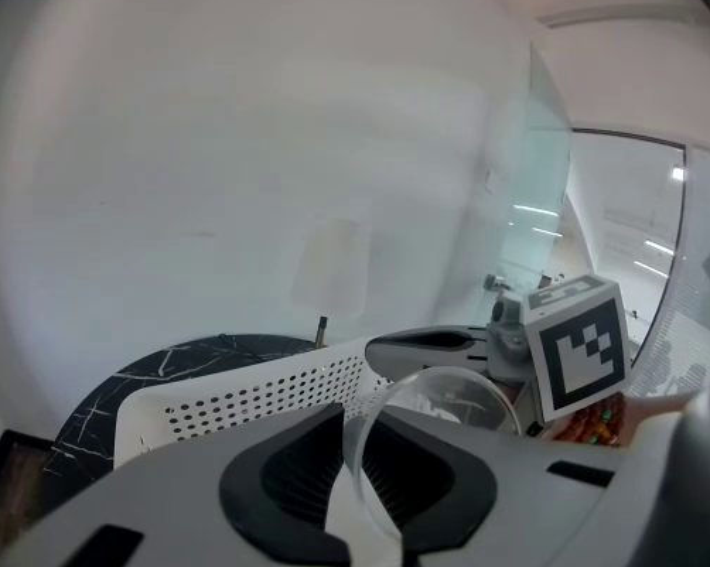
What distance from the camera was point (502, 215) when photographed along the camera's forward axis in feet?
3.020

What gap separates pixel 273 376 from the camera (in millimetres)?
221

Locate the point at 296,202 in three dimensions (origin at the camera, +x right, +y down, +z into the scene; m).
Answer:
(-0.155, -0.216, 0.542)

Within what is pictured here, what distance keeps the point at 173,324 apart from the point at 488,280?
1.221m

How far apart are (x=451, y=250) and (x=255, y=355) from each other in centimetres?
84.0

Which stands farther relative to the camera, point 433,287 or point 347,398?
point 433,287

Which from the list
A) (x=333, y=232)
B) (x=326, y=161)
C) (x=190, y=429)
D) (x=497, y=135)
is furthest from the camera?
(x=497, y=135)

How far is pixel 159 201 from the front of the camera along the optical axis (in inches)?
15.14

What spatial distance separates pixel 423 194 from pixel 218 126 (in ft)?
2.113

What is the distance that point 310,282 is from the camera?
40.7 centimetres

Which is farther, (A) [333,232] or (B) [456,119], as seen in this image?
(B) [456,119]

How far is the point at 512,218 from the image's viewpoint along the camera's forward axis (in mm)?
920

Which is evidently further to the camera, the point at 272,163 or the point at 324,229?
the point at 272,163

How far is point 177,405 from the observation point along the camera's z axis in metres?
0.151

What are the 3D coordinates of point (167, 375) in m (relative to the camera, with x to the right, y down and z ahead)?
(-0.438, 0.209, 0.373)

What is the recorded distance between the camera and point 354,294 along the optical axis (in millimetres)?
418

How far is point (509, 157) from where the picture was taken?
0.813 metres

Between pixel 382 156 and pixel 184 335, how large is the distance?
794 millimetres

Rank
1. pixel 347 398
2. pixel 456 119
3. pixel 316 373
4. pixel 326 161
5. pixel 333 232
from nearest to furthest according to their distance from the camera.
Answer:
pixel 316 373 → pixel 347 398 → pixel 333 232 → pixel 326 161 → pixel 456 119

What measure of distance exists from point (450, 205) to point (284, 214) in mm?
622

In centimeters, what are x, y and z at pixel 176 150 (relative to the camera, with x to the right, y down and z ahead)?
(-40.9, -31.7, 36.5)

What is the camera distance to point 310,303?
41.2 cm

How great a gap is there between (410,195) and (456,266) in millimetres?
412
